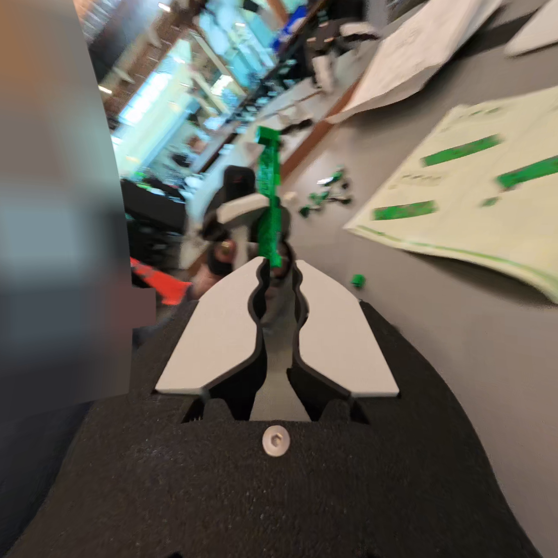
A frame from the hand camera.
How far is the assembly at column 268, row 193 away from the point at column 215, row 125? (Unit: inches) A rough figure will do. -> 224 in
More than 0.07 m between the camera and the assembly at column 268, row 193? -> yes
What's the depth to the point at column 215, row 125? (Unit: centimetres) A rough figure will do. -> 477 cm
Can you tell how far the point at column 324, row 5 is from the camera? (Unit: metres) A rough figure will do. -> 2.29 m
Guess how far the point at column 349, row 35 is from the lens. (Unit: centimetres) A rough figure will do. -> 53 cm
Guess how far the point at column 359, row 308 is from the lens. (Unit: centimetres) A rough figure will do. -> 9 cm
